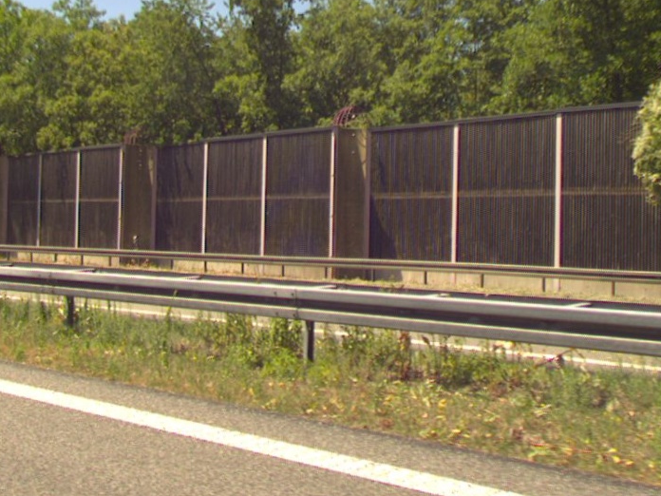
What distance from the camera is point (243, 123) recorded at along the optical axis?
160 ft

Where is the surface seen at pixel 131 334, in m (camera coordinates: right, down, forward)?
(-2.41, 1.02, 11.31)

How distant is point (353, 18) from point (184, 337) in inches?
1179

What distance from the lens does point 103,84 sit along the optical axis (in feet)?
159

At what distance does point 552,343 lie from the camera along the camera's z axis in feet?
24.1

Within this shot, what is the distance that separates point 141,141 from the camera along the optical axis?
156 ft

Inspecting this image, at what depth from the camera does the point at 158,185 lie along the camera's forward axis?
42244mm

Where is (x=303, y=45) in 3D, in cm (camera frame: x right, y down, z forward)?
(-116, -825, 3939)

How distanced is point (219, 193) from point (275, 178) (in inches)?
145

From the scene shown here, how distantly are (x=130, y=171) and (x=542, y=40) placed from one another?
20.0 m

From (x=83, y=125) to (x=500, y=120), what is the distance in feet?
81.5

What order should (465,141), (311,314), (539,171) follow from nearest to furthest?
(311,314), (539,171), (465,141)

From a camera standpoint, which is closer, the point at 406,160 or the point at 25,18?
the point at 406,160

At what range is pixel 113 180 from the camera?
42.1 m

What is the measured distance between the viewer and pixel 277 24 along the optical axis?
41070mm

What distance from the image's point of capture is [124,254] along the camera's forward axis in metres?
42.1

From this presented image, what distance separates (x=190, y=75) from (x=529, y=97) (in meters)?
16.5

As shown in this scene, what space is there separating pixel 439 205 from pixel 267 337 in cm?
2180

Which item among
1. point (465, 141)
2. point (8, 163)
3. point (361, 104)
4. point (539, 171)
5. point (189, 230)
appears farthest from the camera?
point (8, 163)

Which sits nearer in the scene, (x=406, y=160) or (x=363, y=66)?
(x=406, y=160)

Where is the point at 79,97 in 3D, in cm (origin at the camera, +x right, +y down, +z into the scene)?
(-1293, -749, 4746)

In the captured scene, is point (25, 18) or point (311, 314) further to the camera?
point (25, 18)

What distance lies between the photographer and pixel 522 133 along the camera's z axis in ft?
99.0
